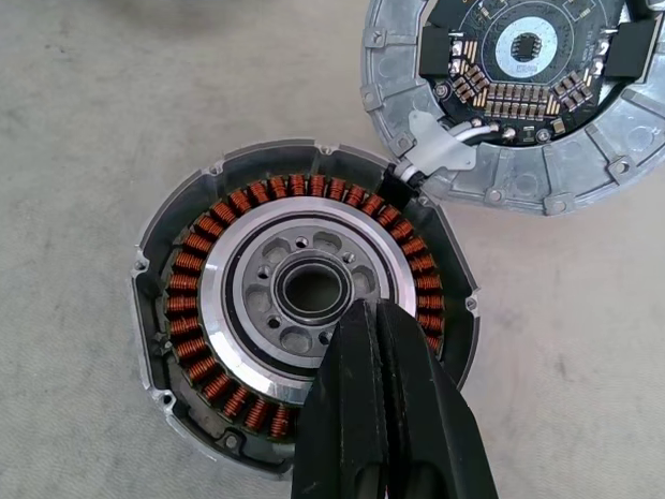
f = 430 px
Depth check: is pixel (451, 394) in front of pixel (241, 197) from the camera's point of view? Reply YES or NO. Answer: YES
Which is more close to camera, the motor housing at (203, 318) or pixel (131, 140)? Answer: the motor housing at (203, 318)
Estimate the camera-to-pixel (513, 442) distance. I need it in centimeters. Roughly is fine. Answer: roughly 13 cm
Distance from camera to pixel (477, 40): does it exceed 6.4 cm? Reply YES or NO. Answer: YES
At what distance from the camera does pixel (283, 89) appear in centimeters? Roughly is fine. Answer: roughly 18 cm
